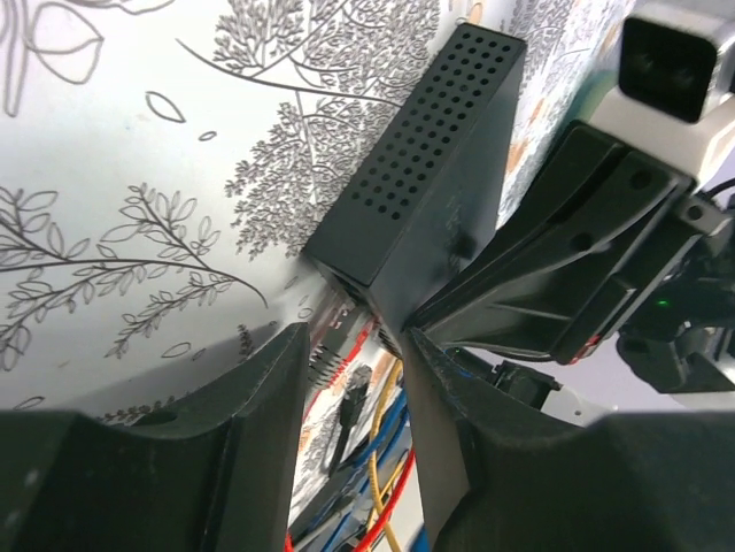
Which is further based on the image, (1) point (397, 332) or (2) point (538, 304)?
(2) point (538, 304)

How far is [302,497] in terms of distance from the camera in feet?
1.007

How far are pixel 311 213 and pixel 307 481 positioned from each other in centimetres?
22.4

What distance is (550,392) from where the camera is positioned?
526mm

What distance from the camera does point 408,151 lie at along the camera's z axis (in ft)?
0.467

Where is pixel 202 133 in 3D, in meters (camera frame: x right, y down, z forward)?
(-0.029, -0.028, 0.085)

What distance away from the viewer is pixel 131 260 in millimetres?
85

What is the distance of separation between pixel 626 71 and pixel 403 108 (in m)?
0.127

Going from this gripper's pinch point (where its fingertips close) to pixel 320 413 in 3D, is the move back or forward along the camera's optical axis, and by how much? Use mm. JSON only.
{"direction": "forward", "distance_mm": 95}

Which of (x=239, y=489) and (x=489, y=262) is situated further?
(x=489, y=262)

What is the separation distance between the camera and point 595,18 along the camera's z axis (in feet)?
1.216

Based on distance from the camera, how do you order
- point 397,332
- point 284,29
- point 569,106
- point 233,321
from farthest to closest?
1. point 569,106
2. point 397,332
3. point 233,321
4. point 284,29

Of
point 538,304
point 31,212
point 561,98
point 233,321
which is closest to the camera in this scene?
point 31,212

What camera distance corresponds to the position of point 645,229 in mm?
190

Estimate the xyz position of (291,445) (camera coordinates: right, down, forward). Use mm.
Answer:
(-17, 42, 114)

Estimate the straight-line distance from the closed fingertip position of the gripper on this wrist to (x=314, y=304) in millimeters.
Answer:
25

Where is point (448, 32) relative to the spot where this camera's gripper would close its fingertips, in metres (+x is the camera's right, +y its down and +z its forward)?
(0.032, -0.102, 0.002)

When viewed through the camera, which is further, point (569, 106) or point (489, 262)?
point (569, 106)

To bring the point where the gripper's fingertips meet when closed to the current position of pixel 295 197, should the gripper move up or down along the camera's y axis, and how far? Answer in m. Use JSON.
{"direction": "up", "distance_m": 0.040}

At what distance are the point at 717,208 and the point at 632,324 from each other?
4.61 inches

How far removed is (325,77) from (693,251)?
9.72 inches

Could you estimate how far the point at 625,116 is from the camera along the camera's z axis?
0.205 meters

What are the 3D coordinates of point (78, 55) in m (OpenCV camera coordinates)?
(-0.038, -0.031, 0.061)

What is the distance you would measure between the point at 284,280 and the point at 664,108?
0.184 metres

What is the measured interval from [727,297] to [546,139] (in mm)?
253

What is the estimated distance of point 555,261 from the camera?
0.615 ft

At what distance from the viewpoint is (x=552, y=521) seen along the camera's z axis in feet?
0.143
